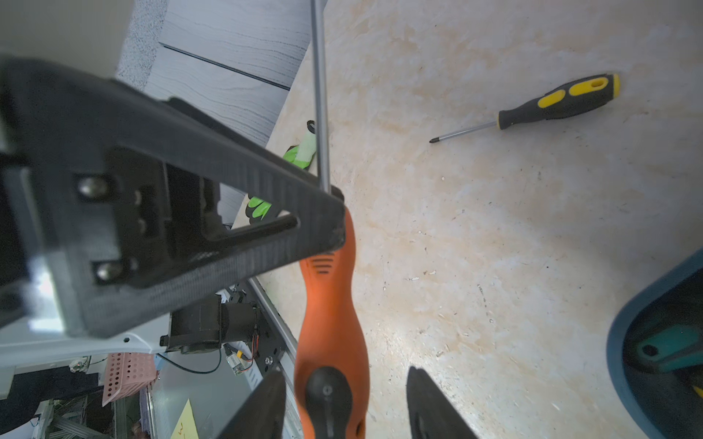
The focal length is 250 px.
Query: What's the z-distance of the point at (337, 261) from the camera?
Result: 3.7 inches
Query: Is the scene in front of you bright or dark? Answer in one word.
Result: Bright
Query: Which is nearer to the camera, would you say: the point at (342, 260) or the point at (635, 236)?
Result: The point at (342, 260)
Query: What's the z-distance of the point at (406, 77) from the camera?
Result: 13.5 inches
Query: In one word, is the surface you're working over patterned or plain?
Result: Patterned
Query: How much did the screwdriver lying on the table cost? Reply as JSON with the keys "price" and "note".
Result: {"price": null, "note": "I can't tell the price from the photo."}
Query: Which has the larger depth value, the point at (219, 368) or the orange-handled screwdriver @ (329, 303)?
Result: The point at (219, 368)
